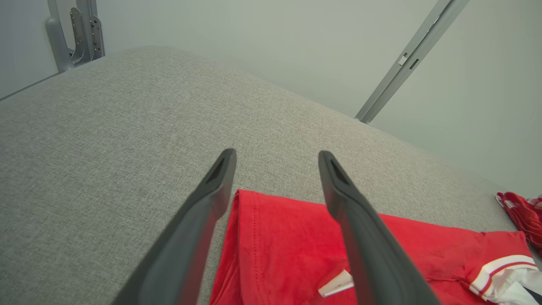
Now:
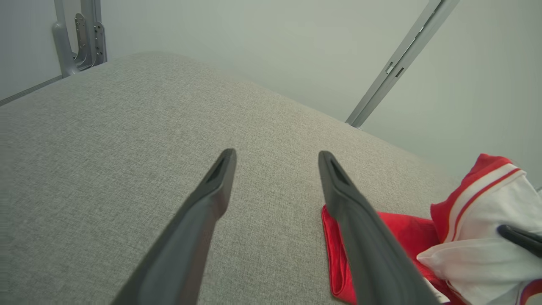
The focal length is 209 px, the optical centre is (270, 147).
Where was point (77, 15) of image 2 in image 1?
[72, 9]
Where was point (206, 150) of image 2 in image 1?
[205, 158]
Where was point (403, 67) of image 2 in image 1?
[417, 59]
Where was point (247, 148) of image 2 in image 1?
[252, 154]
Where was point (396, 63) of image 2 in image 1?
[410, 54]
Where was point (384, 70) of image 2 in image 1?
[397, 61]
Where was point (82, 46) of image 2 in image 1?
[79, 42]
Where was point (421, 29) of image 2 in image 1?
[436, 19]
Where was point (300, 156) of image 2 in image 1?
[312, 162]
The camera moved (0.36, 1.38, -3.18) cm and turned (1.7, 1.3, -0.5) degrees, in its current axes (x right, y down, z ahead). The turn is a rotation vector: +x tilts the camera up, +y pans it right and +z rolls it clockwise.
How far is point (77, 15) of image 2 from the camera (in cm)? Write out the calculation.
Match in image 1: (72, 9)
Lens distortion: too large to triangulate
Depth by eye ≈ 57.2 cm
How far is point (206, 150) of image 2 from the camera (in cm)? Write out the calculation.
Match in image 1: (205, 158)
Lens distortion: small
Corrected for the turn = (205, 158) rotated by (-1.7, -1.3, 0.5) degrees = (200, 164)
Shift in y = 164 − 150 = 14 px
Pixels from centre = 164 − 147 = 17 px
Depth = (focal length × move down − pixels from centre × move ahead) ÷ shift = (209 × 1.38 − 17 × (-3.18)) ÷ 14 = (288.42 − (-54.06)) ÷ 14 = 342.48 ÷ 14 = 24.5 cm
